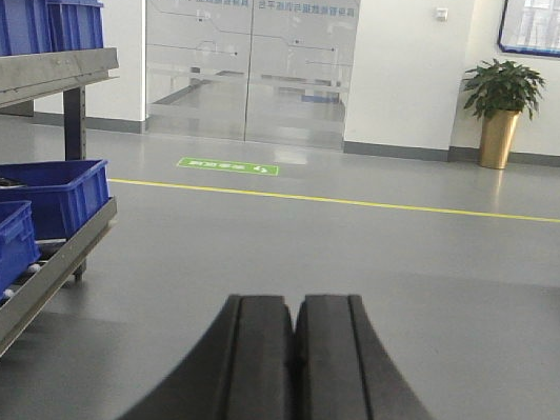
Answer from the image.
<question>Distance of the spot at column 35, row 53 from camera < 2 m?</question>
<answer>Yes.</answer>
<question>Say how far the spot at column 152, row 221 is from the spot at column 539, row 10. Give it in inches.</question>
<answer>Roughly 149.8 in.</answer>
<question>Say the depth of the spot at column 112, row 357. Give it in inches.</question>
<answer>Roughly 62.9 in.</answer>
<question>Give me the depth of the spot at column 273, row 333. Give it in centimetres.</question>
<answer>Roughly 10.0 cm.</answer>
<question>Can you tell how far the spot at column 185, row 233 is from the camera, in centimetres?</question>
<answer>Roughly 254.8 cm.</answer>
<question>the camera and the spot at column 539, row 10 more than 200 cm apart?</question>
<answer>Yes.</answer>
